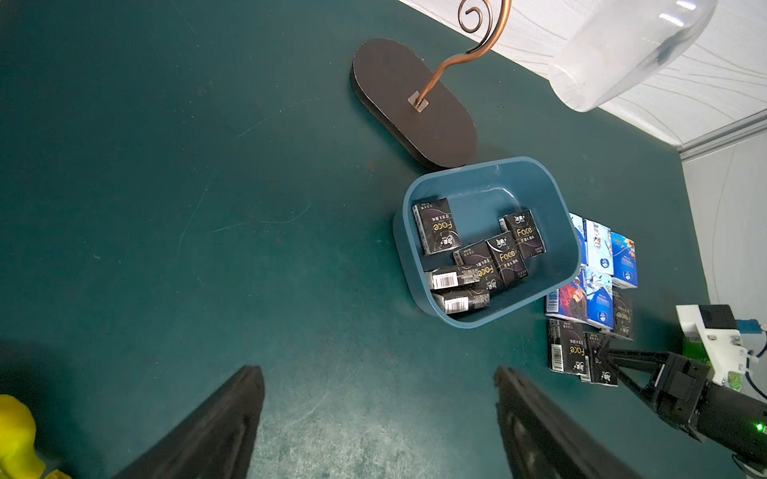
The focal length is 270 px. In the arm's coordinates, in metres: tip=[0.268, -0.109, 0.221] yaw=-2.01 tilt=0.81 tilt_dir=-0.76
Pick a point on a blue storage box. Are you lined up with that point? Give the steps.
Blue storage box: pixel (496, 188)
Going straight down, the gripper lands at: (318, 341)
Error right in the picture ≈ 0.246 m
Error up in the picture ≈ 0.195 m
Picture right, in the arm's axes = (cos(yaw), sin(yaw)) = (cos(-2.01), sin(-2.01)) = (-0.425, -0.905)
Picture up, in the arm's axes = (-sin(yaw), cos(yaw)) = (0.905, -0.425)
Move = error right × picture right + error up × picture up = 0.246 × (-0.425, -0.905) + 0.195 × (0.905, -0.425) = (0.072, -0.306) m
Target = tip + move = (0.268, -0.109) + (0.072, -0.306) = (0.340, -0.415) m
Length of the move = √(0.072² + (-0.306)²) = 0.314 m
Lined up (within 0.02 m)? 0.314 ≥ 0.02, so no
